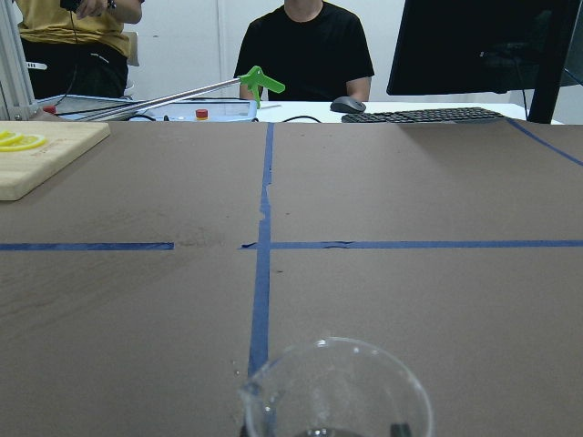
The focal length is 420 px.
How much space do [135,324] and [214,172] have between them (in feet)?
0.848

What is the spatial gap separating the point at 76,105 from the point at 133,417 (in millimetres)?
1112

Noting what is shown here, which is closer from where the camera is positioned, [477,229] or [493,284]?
[493,284]

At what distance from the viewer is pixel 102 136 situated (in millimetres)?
579

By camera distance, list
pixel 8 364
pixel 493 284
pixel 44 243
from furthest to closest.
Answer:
pixel 44 243 > pixel 493 284 > pixel 8 364

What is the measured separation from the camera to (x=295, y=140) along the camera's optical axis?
60.7 cm

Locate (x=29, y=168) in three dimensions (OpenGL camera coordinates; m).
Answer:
(-0.271, 0.050, -0.434)

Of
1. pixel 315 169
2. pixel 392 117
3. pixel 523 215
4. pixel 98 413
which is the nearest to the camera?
pixel 98 413

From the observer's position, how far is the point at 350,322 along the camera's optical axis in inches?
10.16

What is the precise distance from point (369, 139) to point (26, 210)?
436 mm

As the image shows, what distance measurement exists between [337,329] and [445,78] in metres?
0.647

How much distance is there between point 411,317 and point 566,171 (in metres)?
0.375

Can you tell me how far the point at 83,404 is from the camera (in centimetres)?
20.1

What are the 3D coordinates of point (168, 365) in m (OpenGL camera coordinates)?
(-0.066, -0.079, -0.224)

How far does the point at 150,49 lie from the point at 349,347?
254.5cm

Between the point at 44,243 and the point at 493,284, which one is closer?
the point at 493,284

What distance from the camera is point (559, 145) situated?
0.605 metres

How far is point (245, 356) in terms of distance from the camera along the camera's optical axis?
0.231 meters

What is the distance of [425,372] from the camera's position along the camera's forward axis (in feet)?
0.734

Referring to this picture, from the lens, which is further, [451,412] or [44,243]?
[44,243]

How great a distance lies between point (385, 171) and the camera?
498mm

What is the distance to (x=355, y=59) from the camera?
156.5cm

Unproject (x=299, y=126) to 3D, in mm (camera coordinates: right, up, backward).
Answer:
(11, 146, -676)
